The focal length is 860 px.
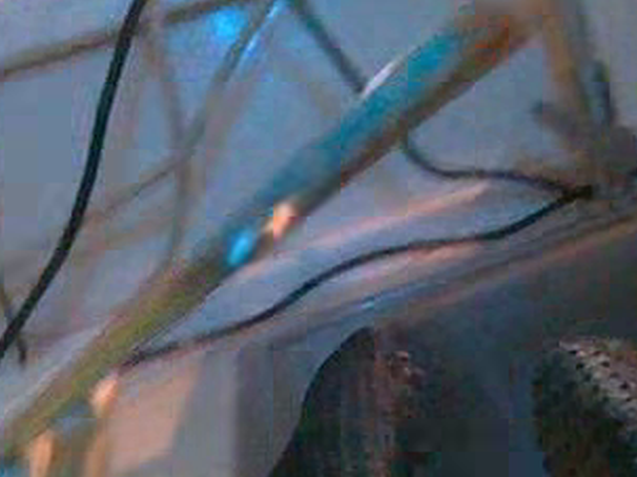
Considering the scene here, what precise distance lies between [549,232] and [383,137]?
434 mm

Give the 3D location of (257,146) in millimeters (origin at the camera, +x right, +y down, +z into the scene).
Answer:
(-38, -58, 559)

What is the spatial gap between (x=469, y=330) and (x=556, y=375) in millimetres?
398

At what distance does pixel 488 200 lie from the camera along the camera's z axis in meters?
0.567

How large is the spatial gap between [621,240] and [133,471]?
305mm

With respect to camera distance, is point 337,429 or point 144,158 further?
point 144,158

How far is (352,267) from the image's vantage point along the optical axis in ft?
1.855

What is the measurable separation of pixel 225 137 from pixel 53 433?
432 mm

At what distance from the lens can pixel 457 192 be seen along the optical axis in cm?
56.8

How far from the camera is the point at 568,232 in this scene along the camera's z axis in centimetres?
51.5

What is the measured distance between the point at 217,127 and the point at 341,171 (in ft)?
1.453

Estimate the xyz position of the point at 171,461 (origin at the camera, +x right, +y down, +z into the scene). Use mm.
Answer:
(-62, 96, 366)

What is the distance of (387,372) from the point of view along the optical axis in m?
0.090

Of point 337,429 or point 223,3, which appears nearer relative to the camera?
point 337,429

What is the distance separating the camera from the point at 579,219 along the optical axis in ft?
1.745

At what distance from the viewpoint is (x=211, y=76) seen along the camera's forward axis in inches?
21.48

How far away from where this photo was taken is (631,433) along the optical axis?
2.84 inches

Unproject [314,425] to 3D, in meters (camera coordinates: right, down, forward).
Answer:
(0.000, 0.018, 0.082)

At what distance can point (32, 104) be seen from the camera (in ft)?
1.716

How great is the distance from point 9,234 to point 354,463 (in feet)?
1.608
